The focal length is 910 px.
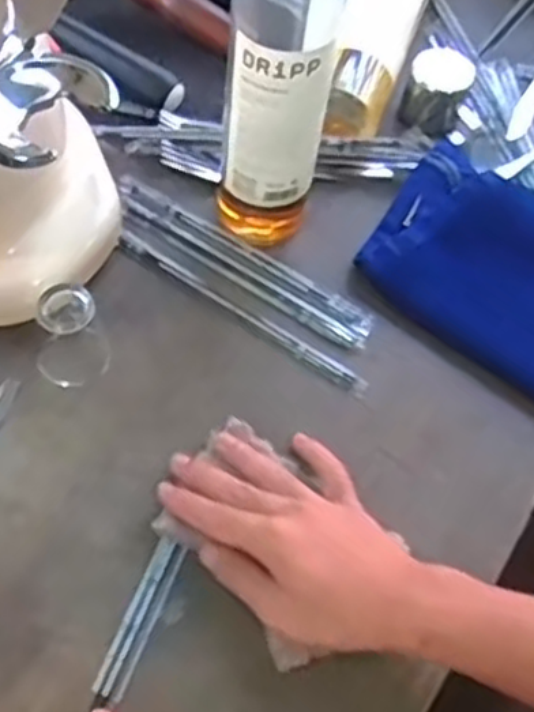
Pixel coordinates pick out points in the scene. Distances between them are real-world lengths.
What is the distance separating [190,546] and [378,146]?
1.084ft

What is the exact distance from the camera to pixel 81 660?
1.694 feet

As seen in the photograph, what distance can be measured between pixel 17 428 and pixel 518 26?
0.544 meters

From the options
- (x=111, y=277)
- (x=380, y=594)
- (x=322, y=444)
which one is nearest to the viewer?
(x=380, y=594)

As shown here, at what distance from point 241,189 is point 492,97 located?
26.1cm

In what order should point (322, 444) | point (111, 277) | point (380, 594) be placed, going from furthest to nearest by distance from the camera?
point (111, 277) → point (322, 444) → point (380, 594)

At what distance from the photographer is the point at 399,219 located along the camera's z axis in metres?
0.669

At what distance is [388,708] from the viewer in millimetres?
502

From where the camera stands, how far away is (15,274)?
591mm

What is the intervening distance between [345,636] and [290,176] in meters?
0.285

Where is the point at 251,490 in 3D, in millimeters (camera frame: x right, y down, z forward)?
(-9, 78, 543)

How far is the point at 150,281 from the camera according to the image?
0.638 metres

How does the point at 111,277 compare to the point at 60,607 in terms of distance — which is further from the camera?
the point at 111,277

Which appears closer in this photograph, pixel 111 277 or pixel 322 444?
pixel 322 444

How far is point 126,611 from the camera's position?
0.529m

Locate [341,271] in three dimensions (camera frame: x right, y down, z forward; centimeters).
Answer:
(5.3, -6.1, 65.0)

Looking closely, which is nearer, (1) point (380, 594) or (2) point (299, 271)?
(1) point (380, 594)

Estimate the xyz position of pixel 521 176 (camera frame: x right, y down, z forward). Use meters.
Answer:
(0.198, -0.140, 0.708)

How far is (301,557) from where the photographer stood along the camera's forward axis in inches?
19.75

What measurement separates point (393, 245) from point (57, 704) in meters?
0.361

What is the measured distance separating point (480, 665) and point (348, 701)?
0.082 m

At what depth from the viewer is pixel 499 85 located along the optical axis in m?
0.749

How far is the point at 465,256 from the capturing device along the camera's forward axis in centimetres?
62.8
